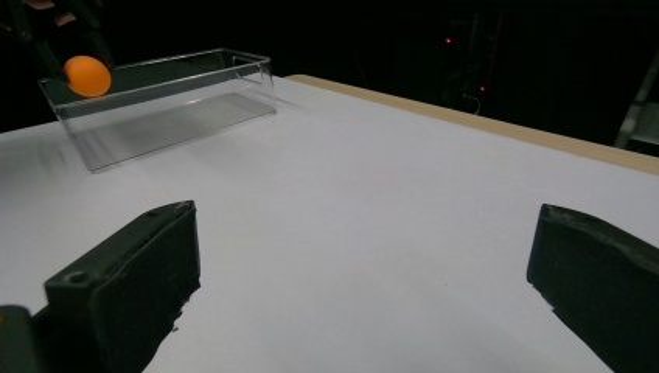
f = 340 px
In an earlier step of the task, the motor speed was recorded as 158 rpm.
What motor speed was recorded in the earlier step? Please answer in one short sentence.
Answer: The recorded motor speed was 158 rpm.
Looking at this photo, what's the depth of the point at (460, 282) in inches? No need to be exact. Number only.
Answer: 9
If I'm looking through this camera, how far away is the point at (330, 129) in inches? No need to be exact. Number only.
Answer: 18
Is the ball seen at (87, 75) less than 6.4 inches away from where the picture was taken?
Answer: nope
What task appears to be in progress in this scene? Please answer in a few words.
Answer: Moving a ball into or out of a container.
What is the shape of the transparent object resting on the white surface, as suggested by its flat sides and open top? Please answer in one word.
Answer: Box
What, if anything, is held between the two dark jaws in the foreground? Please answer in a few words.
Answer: Nothing; the jaws are empty.
